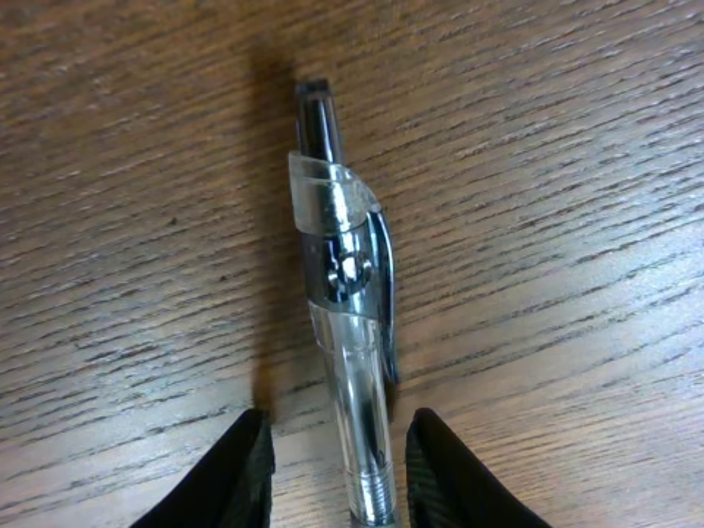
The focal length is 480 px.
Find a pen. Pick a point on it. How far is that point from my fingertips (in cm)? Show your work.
Where the fingertips would meet: pixel (344, 433), depth ≈ 9.5 cm
Pen: pixel (345, 295), depth ≈ 7.8 cm
Forward = object depth - fingertip depth = 7.8 - 9.5 = -1.7 cm
Right of the fingertips ≈ 0.0 cm
Down from the fingertips ≈ -2.9 cm
Total distance = √(forward² + right² + down²) = √((-1.7)² + 0.0² + (-2.9)²) = 3.4 cm
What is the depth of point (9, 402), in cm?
9.3
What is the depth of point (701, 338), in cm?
9.9
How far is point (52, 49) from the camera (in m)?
0.066
